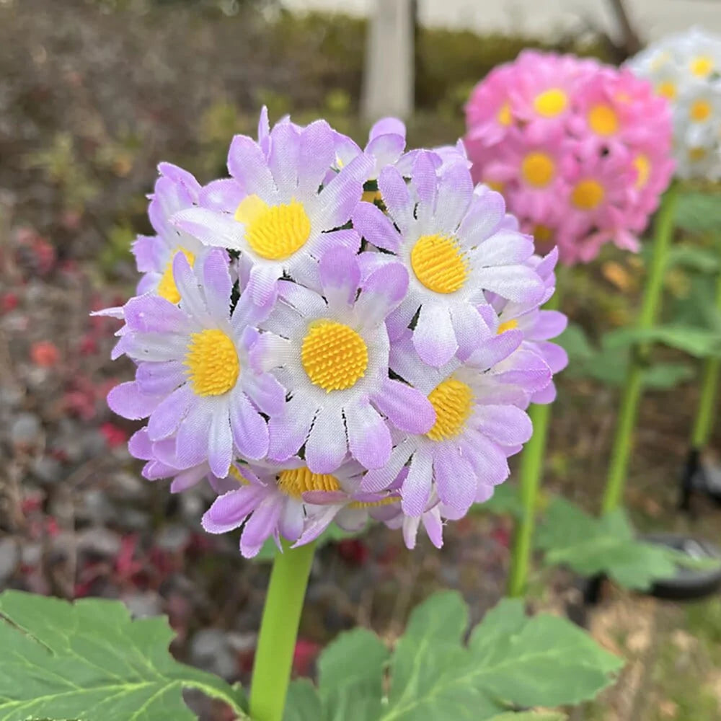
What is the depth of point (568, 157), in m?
0.324
